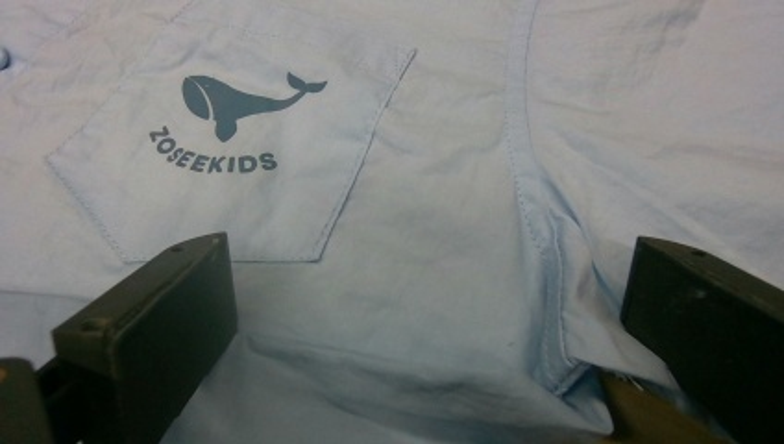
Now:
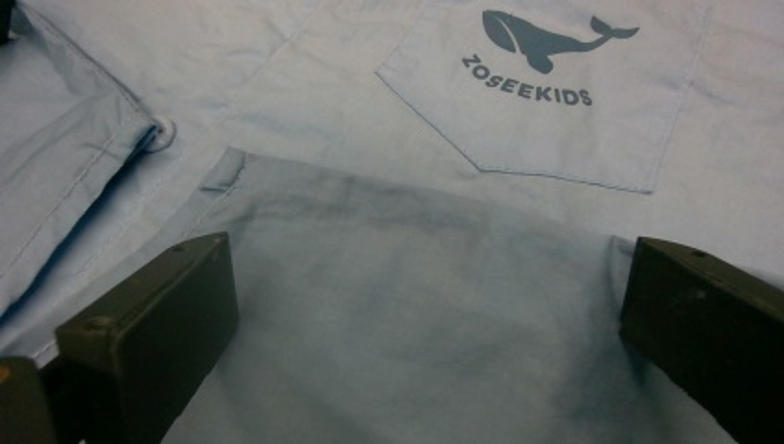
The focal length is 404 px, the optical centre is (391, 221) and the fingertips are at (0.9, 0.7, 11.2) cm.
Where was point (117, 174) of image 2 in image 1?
out of view
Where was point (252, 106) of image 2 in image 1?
out of view
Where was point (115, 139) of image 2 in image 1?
out of view
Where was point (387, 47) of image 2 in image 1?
[69, 129]
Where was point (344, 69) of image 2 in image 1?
[10, 159]
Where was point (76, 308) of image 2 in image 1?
out of view
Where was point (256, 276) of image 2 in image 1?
out of view
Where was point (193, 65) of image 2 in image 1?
out of view
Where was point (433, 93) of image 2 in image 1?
[106, 176]
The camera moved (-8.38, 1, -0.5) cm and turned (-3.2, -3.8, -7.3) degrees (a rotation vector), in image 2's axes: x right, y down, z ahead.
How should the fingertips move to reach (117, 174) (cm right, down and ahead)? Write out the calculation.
Same point in image 1: out of view, so can't triangulate
Depth by eye ≈ 11.2 cm
Right of the camera = (x - centre x) · depth / focal length = (117 - 391) · 11.2 / 404 = -7.6 cm
Down from the camera = (y - centre y) · depth / focal length = (174 - 221) · 11.2 / 404 = -1.3 cm
From the fingertips = (right, down, depth) - fingertips = (-7.6, -1.3, 11.2) - (0.9, 0.7, 11.2) = (-8.5, -2.0, 0.0) cm
Would the fingertips close on that exact spot? no
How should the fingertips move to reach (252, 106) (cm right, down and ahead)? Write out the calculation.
Same point in image 1: out of view, so can't triangulate
Depth by eye ≈ 12.0 cm
Right of the camera = (x - centre x) · depth / focal length = (252 - 391) · 12.0 / 404 = -4.1 cm
Down from the camera = (y - centre y) · depth / focal length = (106 - 221) · 12.0 / 404 = -3.4 cm
From the fingertips = (right, down, depth) - fingertips = (-4.1, -3.4, 12.0) - (0.9, 0.7, 11.2) = (-5.0, -4.1, 0.8) cm
Would the fingertips close on that exact spot? no
